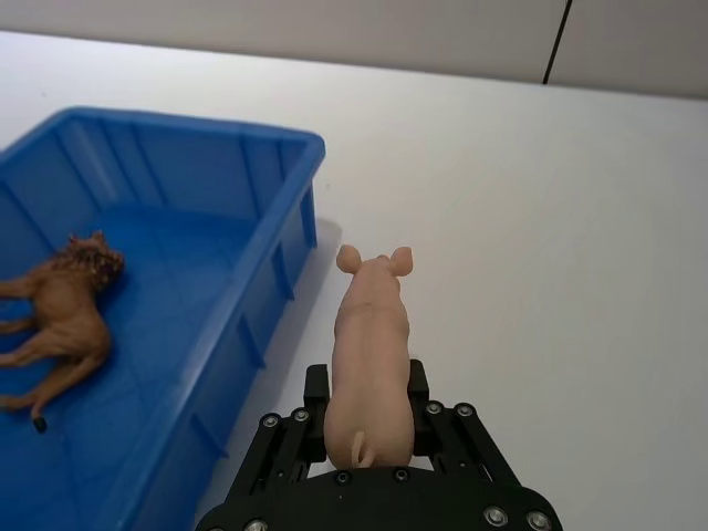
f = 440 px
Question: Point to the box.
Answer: (x=222, y=135)

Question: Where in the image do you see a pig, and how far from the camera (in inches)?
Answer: (x=371, y=315), 6 inches

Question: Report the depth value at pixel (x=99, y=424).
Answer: 8 inches

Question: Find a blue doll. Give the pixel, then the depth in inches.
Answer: No blue doll visible

